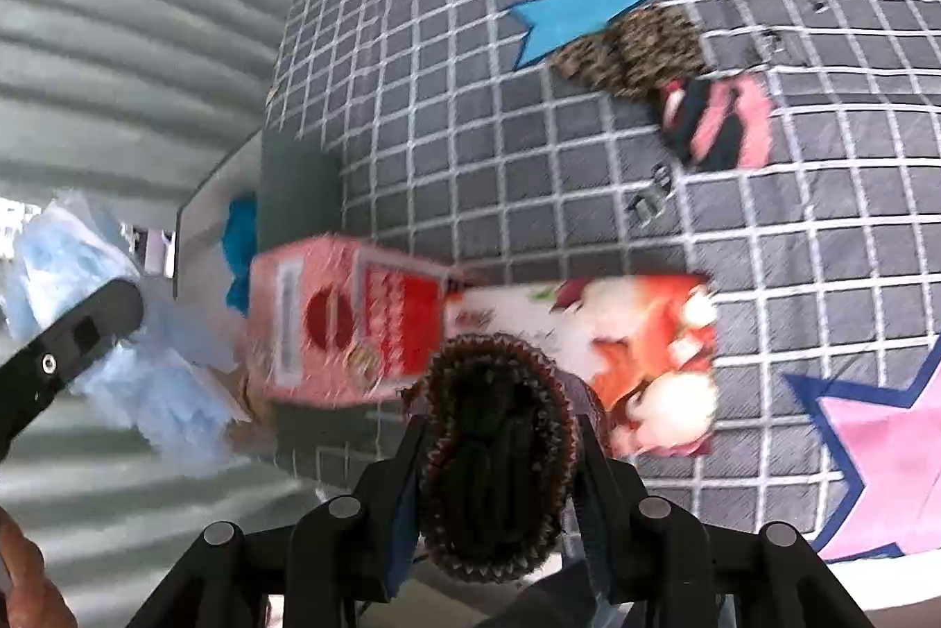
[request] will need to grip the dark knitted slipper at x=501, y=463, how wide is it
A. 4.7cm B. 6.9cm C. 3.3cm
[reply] C
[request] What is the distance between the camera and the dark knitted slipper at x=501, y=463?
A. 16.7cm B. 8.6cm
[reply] B
